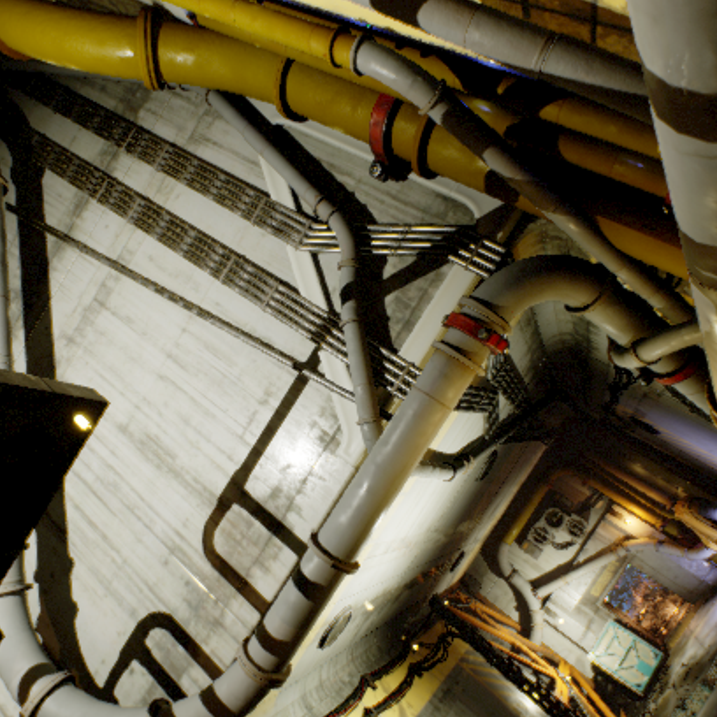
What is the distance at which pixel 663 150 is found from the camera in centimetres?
219

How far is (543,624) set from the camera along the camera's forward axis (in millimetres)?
21502

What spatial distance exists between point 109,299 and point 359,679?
884 centimetres

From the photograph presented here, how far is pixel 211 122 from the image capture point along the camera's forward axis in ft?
28.4

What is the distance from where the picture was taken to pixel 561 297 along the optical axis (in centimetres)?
616

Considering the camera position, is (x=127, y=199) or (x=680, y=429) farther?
(x=680, y=429)

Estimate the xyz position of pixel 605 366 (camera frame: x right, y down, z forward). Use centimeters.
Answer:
(513, 19, 1179)

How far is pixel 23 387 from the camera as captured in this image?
11.9ft

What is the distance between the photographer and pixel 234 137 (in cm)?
842

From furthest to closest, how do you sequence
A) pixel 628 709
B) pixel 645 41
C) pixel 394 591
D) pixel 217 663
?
pixel 628 709 > pixel 394 591 > pixel 217 663 > pixel 645 41

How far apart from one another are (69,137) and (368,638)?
1180 centimetres

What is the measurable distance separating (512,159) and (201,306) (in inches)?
186

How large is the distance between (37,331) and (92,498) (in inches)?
120

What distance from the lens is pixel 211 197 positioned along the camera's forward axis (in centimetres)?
814

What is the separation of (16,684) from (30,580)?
6.70ft

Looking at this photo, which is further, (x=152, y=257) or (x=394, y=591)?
(x=394, y=591)

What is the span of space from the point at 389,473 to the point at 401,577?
23.6 ft

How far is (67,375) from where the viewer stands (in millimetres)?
8662

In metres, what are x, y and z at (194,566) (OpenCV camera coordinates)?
(-2.12, 2.70, 7.11)

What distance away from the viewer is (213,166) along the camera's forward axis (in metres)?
8.46

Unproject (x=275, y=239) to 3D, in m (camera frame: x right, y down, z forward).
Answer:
(-1.15, -1.61, 7.75)

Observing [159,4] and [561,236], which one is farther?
[159,4]

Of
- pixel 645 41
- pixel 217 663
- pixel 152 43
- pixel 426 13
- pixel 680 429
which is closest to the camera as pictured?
pixel 645 41
